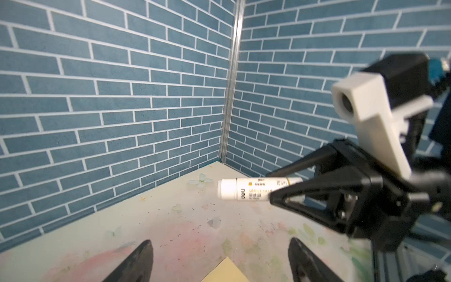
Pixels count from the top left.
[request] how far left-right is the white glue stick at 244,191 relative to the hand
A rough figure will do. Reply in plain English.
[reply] The left/right displacement of the white glue stick at 244,191 relative to the tool tip is 0.03 metres to the right.
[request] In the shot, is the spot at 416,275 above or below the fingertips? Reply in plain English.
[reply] The spot at 416,275 appears below the fingertips in the shot.
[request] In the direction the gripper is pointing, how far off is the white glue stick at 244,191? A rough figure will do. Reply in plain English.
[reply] The forward offset of the white glue stick at 244,191 from the gripper's fingertips along the approach axis is 0.08 metres.
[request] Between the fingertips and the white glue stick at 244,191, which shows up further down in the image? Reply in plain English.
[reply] In the image, the fingertips appear further down.
